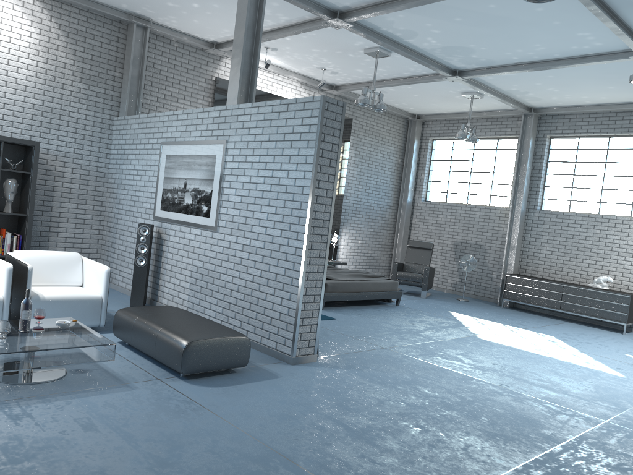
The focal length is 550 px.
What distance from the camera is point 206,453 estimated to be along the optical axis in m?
3.11

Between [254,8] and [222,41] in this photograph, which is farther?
[222,41]

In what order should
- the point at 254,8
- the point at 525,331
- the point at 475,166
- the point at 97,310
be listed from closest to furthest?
the point at 97,310
the point at 254,8
the point at 525,331
the point at 475,166

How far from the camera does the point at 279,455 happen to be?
3.19 metres

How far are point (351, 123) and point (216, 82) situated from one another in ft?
11.0

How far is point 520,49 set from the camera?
24.9 ft

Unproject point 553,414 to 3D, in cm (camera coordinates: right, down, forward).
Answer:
(197, 147, 456)

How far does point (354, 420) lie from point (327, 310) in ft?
14.1

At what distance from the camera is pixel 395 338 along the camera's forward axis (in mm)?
6794

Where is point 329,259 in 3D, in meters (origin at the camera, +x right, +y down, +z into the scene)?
(0.26, 0.45, 11.24)

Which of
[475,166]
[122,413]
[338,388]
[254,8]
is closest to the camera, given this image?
[122,413]

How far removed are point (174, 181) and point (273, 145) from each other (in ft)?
6.22

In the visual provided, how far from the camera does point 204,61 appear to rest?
30.1ft

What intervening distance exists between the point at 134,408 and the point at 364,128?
30.8 ft

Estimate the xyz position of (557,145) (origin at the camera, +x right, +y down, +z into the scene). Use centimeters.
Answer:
(481, -184, 1092)

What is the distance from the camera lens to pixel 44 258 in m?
5.61

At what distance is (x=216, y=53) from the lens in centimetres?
912

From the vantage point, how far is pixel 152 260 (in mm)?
7125

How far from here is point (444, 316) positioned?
890 centimetres

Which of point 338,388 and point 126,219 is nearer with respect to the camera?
point 338,388

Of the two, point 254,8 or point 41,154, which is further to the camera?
point 41,154

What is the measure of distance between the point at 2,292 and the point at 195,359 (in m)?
1.99

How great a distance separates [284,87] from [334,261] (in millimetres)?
3519
